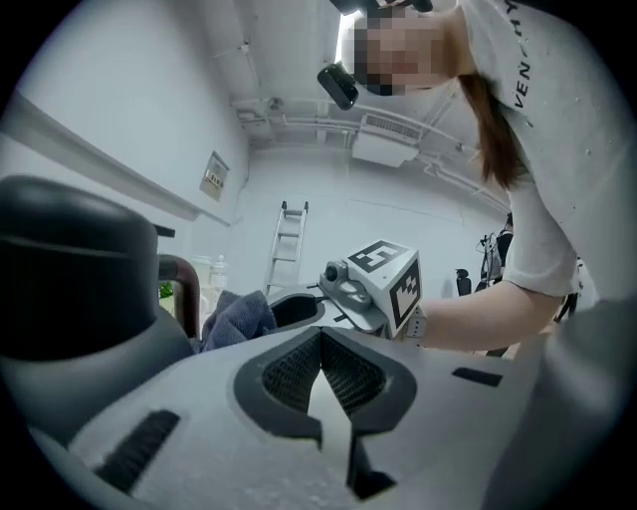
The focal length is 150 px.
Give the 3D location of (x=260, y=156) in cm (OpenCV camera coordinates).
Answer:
(-108.2, -182.0, 239.4)

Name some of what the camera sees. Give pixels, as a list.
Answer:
- kettle (70, 279)

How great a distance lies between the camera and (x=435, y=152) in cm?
191.8

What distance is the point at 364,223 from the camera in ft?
7.603

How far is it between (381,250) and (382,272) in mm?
39

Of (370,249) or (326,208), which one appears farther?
(326,208)

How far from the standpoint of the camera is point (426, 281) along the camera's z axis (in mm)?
2254

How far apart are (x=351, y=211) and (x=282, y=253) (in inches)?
50.34

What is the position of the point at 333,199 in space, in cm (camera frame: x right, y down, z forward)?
(24.5, -89.7, 234.3)

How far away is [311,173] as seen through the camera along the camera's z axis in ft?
7.813

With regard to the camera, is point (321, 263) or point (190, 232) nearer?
point (190, 232)

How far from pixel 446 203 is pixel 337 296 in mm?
3592

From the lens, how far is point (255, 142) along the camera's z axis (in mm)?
2268

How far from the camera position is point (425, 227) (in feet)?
7.718

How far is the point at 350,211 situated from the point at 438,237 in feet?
5.690

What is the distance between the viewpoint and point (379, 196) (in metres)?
2.380

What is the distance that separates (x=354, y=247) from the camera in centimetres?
226.9
